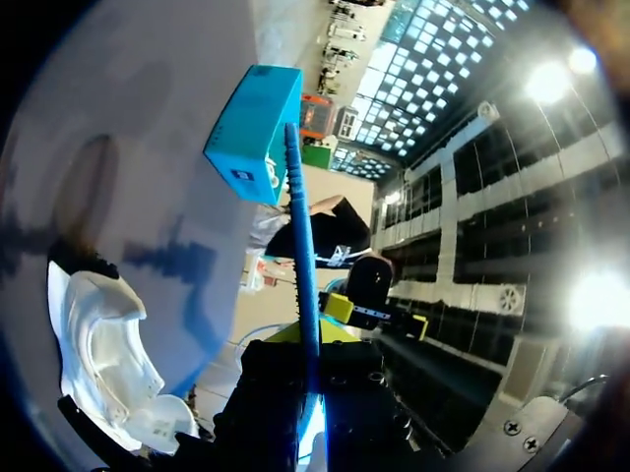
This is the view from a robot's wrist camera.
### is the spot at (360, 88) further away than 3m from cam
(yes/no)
Yes.

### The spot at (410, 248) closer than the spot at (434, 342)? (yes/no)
No.

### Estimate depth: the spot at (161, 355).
0.31m.

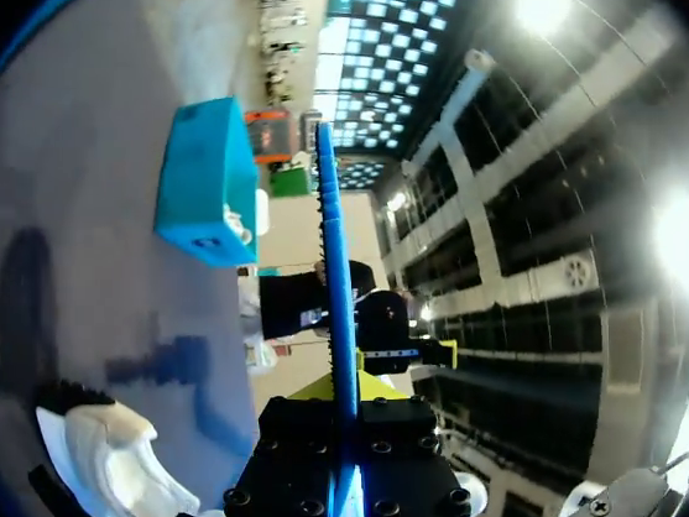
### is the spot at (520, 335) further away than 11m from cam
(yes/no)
No.

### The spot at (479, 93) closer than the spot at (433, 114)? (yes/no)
Yes.

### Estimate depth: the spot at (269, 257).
2.54m.

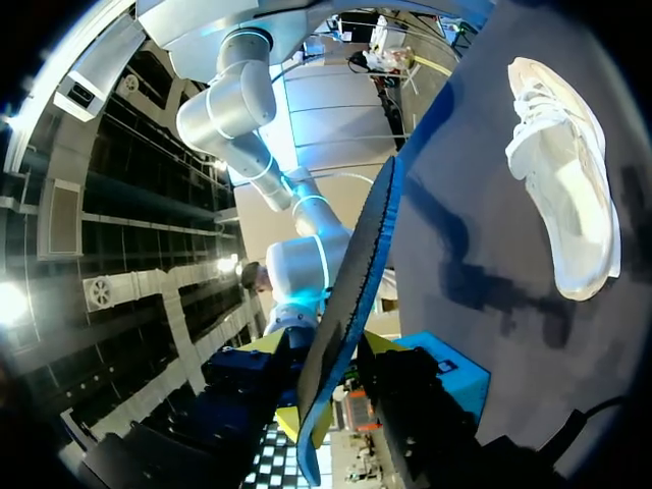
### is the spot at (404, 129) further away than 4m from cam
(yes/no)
No.

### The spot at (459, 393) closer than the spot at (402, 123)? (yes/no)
Yes.

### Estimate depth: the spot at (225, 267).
6.63m.

